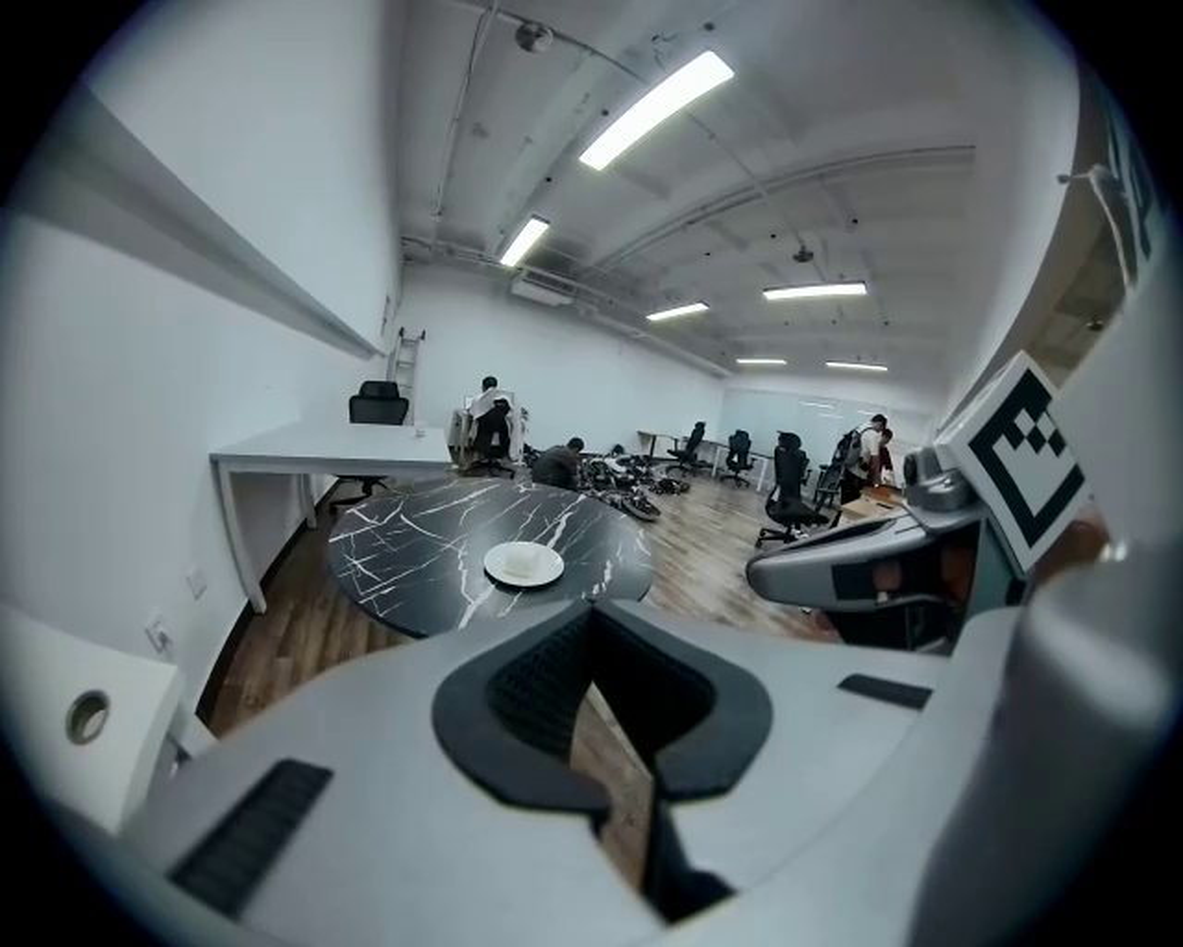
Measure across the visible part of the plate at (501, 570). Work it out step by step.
Real size ≈ 15.3 cm
Edges: (483, 564), (562, 564)
Size in the image = 562 − 483 = 79 px
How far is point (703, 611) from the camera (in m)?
1.579
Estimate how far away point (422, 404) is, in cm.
409.9
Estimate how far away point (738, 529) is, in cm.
300.7
